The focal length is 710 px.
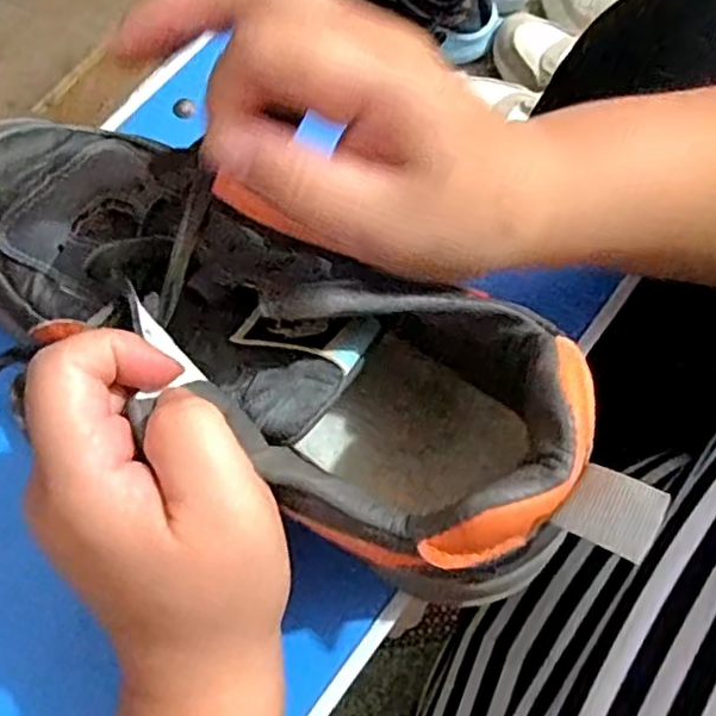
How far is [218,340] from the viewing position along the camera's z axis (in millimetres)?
249

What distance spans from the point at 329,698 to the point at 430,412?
0.111 m

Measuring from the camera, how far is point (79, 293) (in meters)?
0.244

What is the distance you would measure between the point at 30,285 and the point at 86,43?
60.3 centimetres

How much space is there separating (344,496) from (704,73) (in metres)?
0.338

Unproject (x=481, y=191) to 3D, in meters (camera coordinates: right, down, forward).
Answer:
(0.033, -0.046, 0.200)

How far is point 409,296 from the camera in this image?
219 millimetres

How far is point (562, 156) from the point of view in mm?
220

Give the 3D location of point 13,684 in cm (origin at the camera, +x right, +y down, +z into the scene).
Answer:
(-12.8, 12.1, 25.1)

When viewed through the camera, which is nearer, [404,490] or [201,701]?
[201,701]

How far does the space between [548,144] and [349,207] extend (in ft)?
0.226

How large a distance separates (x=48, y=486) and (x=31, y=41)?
0.721m

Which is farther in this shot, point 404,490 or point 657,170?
point 404,490

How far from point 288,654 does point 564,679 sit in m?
0.098

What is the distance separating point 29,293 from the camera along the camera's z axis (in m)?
0.246

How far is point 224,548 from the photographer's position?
18.1 centimetres

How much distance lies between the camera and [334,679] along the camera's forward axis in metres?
0.266

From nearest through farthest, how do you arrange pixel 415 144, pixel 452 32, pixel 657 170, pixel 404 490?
pixel 415 144, pixel 657 170, pixel 404 490, pixel 452 32

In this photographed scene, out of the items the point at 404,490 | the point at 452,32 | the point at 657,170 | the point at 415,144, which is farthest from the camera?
the point at 452,32

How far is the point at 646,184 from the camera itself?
226mm

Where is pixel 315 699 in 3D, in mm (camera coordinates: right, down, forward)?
(-17, 125, 262)

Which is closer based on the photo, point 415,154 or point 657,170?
point 415,154

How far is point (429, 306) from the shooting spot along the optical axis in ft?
0.727
